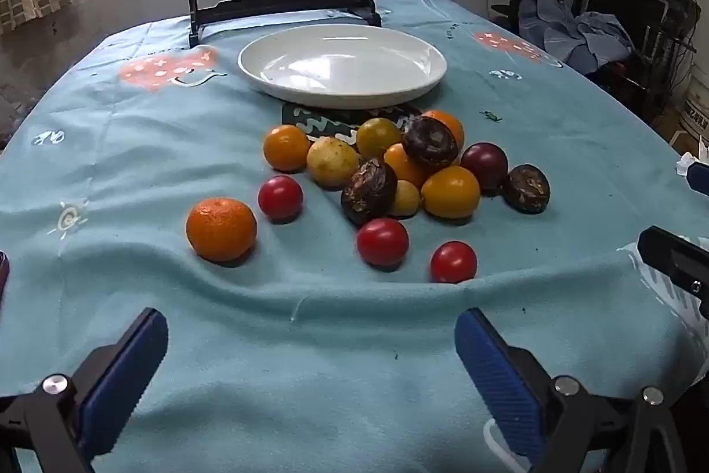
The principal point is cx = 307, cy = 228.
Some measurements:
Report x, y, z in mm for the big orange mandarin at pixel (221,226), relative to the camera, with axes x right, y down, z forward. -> (-53, 11, 207)
